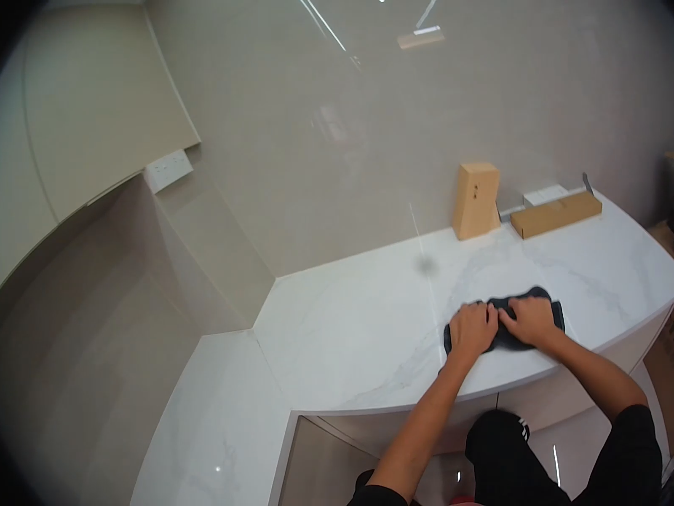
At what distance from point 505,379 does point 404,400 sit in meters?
0.199

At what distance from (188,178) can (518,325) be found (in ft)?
3.231

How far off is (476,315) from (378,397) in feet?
0.860

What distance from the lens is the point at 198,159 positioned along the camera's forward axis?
0.814 m

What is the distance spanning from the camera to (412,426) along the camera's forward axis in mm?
321

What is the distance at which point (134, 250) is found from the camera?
2.516 ft

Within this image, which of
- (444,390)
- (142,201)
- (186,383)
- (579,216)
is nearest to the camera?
(444,390)

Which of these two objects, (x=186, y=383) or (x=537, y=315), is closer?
(x=537, y=315)

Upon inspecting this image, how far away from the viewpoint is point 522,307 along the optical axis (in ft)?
1.361

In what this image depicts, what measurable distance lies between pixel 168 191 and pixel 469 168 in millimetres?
907

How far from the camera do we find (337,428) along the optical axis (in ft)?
2.014

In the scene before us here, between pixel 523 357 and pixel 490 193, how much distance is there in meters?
0.486

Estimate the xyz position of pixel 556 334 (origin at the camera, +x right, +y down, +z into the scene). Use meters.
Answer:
(0.405, 0.152, 0.336)

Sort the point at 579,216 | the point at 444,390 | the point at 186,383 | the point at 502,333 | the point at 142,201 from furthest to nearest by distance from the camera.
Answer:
the point at 186,383, the point at 142,201, the point at 579,216, the point at 502,333, the point at 444,390

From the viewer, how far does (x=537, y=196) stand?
667 mm

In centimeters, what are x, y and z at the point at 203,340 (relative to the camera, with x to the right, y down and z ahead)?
(-55.6, 35.8, 93.0)

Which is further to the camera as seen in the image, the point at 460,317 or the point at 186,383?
the point at 186,383

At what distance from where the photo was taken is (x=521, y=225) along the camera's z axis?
2.031ft

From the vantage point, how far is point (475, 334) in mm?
432

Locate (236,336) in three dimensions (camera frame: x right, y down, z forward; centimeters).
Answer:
(-36.9, 30.3, 86.6)

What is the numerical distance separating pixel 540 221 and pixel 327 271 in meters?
0.769

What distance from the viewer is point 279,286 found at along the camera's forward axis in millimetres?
1046

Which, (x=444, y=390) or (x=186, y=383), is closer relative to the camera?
(x=444, y=390)
